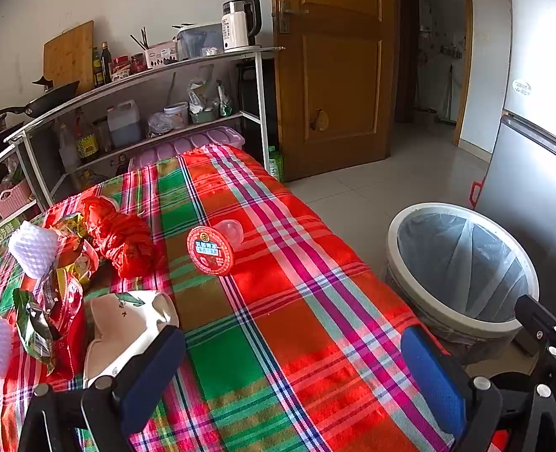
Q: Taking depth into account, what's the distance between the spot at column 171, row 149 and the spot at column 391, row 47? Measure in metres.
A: 1.328 m.
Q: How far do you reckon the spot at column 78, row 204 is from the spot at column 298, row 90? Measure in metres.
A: 1.082 m.
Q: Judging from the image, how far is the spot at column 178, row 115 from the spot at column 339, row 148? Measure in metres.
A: 0.880 m.
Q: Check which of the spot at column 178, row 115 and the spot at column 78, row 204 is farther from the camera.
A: The spot at column 178, row 115.
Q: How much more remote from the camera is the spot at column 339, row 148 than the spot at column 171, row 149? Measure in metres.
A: 0.311 m.
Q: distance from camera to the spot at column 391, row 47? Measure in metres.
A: 1.145 m.
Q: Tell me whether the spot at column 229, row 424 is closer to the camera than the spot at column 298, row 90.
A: Yes.
